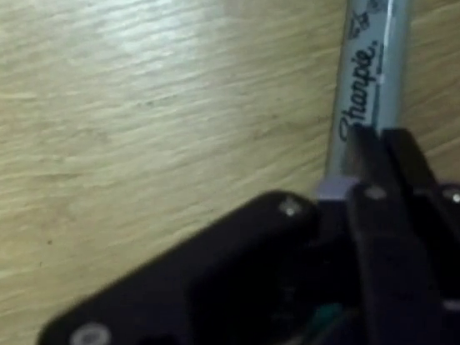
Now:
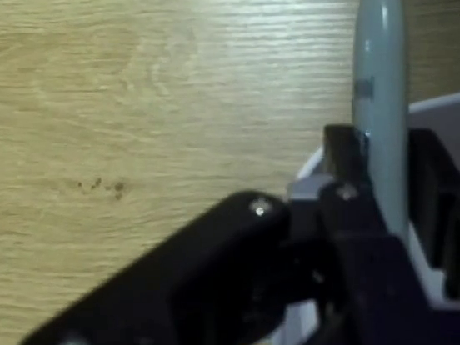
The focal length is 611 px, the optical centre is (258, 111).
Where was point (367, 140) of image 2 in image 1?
moved
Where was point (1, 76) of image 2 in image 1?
out of view
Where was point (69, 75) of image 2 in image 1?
out of view
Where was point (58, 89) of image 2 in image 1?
out of view
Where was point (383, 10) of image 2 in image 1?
moved
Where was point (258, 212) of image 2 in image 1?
on the gripper
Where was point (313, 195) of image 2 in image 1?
on the gripper
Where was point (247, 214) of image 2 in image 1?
on the gripper
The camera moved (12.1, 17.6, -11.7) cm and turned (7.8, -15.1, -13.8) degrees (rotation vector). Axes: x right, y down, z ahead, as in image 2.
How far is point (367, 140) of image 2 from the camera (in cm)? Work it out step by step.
Match in image 1: it moved, so can't triangulate
Depth ~ 16.4 cm
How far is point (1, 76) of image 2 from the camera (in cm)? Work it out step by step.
Match in image 1: out of view, so can't triangulate
Depth ~ 28.4 cm
